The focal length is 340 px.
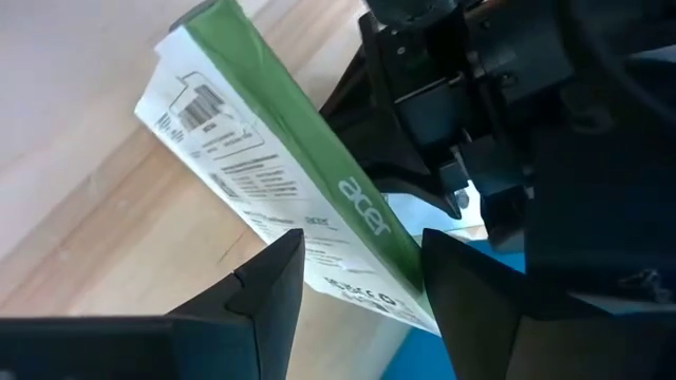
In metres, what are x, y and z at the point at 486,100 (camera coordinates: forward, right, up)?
(0.093, 0.041, 0.024)

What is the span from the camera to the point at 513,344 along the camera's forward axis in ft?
0.200

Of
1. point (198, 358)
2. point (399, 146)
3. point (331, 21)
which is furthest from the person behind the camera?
point (331, 21)

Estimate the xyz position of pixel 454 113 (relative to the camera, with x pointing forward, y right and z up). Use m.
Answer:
(0.100, 0.034, 0.022)

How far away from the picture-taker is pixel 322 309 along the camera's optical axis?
0.173 metres

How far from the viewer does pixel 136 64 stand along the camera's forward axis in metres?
0.129

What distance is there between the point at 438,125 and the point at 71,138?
0.123m

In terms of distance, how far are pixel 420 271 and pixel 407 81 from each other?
0.184 ft

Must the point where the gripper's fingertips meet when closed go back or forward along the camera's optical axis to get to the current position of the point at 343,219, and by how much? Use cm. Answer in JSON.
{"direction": "back", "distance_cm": 2.1}

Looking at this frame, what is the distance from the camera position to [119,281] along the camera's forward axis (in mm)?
124

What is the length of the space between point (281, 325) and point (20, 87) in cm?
11.5

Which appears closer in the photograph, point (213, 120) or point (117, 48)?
point (213, 120)

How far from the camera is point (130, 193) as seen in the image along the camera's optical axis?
12.7 cm

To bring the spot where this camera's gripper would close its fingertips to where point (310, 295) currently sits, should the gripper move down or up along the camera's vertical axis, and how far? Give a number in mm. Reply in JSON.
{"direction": "down", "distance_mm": 33}

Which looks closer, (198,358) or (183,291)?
(198,358)

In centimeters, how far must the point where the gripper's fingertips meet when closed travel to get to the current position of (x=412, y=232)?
10.4

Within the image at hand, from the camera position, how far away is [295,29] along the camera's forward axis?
0.549 feet

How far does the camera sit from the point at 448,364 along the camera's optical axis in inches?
7.62

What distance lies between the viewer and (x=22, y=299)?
10.9cm

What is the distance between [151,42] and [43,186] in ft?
0.211

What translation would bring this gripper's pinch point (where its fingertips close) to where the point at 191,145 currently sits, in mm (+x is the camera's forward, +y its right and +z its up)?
(6, -60, 34)

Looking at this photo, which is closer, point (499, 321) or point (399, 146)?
point (499, 321)

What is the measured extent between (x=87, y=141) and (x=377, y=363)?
0.176 m

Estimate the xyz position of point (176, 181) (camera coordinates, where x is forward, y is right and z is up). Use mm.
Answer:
(136, -64, 4)

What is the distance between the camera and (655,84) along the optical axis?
0.082m

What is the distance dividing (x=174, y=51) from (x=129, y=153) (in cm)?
6.5

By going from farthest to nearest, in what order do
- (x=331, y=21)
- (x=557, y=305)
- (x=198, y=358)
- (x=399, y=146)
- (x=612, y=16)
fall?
(x=331, y=21) → (x=399, y=146) → (x=612, y=16) → (x=557, y=305) → (x=198, y=358)
